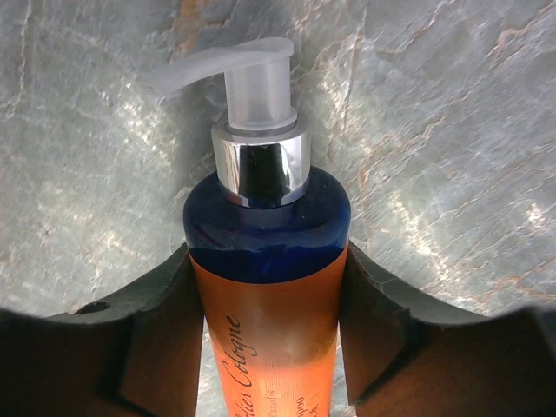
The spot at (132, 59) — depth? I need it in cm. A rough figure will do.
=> ~11cm
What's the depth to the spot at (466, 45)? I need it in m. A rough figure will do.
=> ~0.12m
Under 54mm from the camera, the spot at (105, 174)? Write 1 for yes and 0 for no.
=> 0
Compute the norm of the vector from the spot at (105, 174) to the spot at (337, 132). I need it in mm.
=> ~92mm
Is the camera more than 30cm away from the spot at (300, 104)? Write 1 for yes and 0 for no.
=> 0
